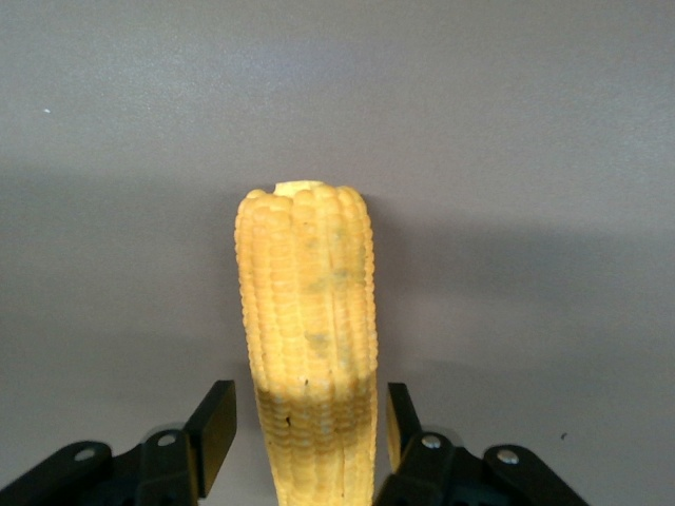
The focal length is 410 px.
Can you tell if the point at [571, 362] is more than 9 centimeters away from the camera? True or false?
True
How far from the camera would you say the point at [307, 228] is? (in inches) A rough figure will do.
5
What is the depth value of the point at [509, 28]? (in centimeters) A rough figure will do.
16
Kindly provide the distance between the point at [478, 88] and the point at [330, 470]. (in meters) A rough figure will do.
0.16
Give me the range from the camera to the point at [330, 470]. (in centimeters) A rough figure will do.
15
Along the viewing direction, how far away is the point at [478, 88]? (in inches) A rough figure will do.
7
